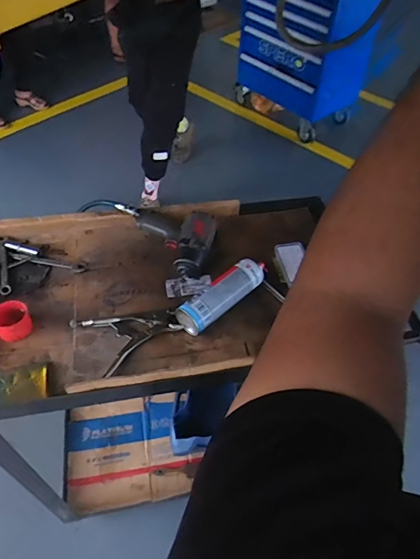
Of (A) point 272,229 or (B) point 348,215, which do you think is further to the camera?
(A) point 272,229

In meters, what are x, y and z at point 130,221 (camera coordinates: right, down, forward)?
(-0.187, -0.136, 1.035)

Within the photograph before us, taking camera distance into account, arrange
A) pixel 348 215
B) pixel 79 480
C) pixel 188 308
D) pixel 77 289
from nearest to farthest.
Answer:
pixel 348 215 → pixel 188 308 → pixel 77 289 → pixel 79 480

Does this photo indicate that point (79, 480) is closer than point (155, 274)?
No

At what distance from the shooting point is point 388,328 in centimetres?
27.5

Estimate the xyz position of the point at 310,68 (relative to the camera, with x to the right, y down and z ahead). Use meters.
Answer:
(0.601, -1.266, 2.618)

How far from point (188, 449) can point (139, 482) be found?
193 millimetres

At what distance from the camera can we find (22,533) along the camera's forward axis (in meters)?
1.39

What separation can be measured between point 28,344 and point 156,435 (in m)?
0.85

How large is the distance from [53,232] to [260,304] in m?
0.52

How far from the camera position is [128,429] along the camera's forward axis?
1536 mm

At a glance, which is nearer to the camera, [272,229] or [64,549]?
[272,229]

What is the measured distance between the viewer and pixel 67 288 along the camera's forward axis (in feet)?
3.08

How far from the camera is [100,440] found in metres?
1.50

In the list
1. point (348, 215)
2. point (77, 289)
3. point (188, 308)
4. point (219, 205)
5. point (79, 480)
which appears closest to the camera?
point (348, 215)

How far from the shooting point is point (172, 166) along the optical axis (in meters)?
2.74

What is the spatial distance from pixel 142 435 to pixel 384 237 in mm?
1432

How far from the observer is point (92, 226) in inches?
40.92

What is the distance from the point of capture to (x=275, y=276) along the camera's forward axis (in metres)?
1.01

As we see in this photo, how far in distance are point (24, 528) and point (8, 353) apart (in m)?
0.90

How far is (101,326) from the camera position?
86.5 centimetres

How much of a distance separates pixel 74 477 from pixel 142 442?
240 mm

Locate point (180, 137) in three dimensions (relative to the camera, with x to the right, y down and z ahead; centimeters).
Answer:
(-17.8, -85.2, 262.4)
